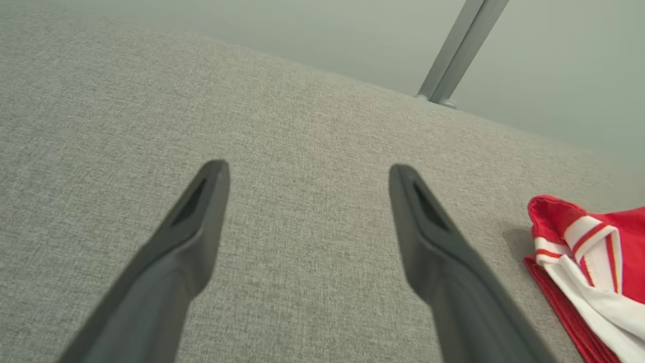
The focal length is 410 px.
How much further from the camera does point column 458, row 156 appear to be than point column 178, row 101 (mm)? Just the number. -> 68
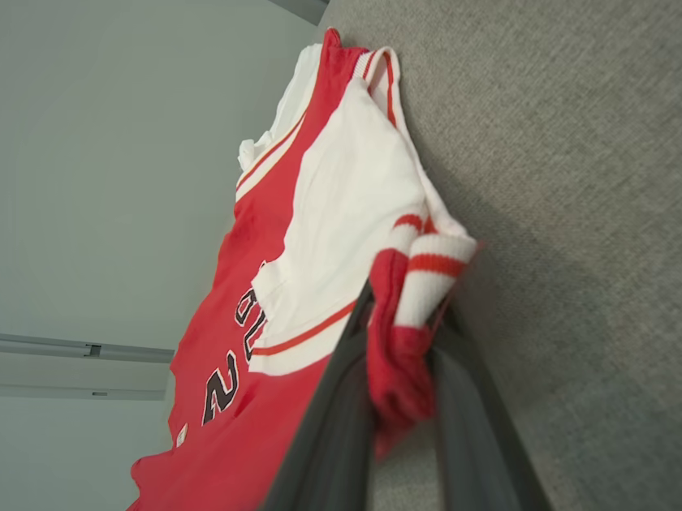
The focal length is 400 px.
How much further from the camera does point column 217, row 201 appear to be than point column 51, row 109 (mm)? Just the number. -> 164
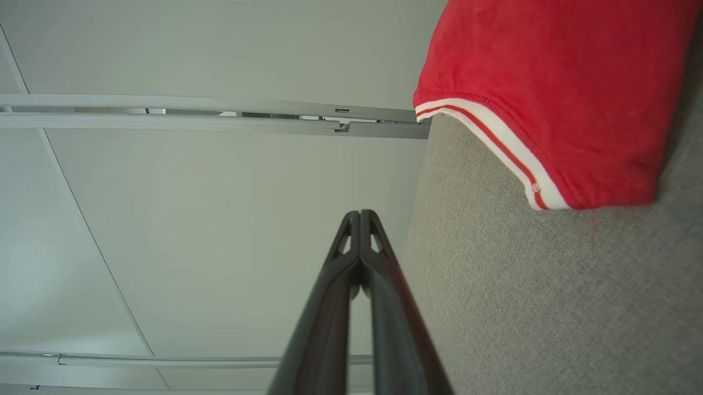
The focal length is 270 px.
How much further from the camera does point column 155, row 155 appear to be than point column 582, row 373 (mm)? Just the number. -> 524
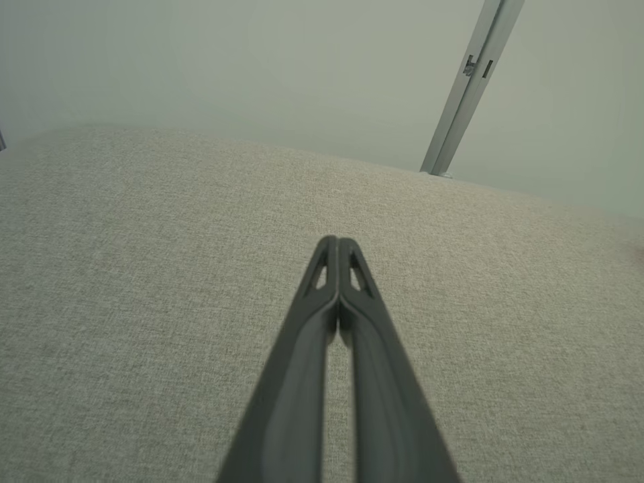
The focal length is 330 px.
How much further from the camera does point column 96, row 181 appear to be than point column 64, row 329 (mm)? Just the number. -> 103
